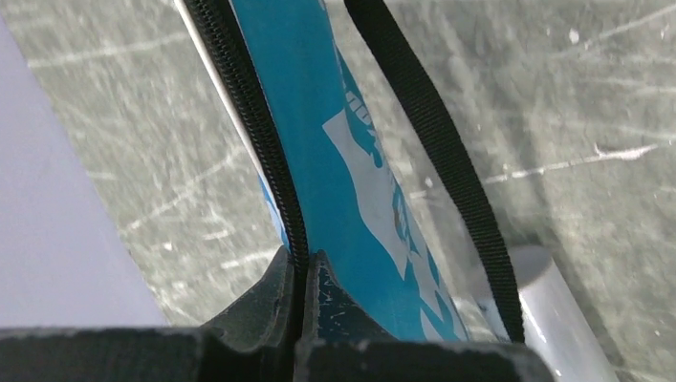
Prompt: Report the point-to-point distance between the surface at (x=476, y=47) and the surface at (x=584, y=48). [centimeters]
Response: About 6.7 cm.

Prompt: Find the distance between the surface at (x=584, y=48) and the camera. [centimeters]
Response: About 27.3 cm.

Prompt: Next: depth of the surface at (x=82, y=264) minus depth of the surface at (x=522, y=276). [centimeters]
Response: About 21.3 cm.

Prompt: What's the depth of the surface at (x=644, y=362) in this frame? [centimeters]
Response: About 33.1 cm.

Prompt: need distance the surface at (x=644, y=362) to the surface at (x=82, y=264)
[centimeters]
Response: About 61.3 cm.

